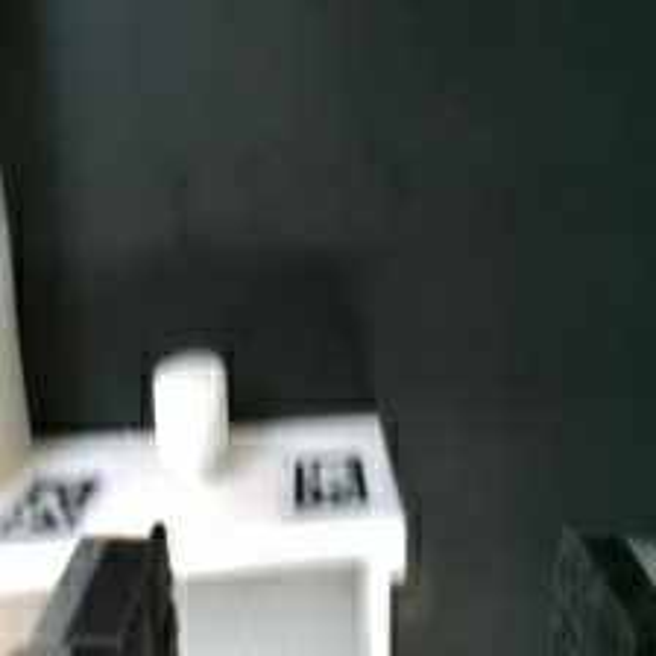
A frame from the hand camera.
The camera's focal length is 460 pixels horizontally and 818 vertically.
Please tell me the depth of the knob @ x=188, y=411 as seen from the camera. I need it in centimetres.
~12.3 centimetres
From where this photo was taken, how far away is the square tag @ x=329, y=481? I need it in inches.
~5.1 inches
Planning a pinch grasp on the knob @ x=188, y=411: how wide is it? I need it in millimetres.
~19 millimetres
